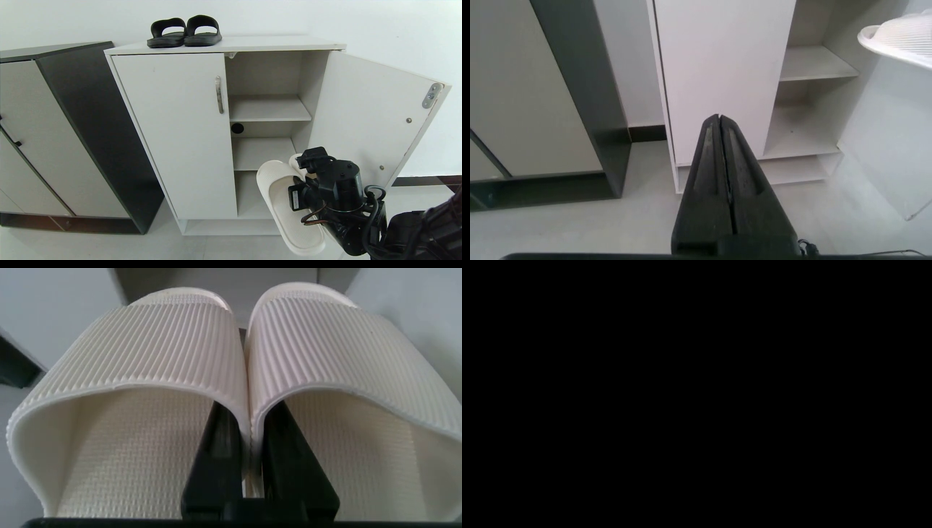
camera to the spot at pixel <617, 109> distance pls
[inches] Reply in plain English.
Roughly 32.7 inches.
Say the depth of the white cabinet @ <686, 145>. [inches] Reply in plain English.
Its depth is about 25.8 inches.
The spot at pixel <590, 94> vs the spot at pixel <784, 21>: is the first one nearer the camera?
No.
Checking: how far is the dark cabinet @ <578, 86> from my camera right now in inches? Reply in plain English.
Close to 21.8 inches.
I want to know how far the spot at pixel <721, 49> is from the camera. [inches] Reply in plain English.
Depth: 19.3 inches.
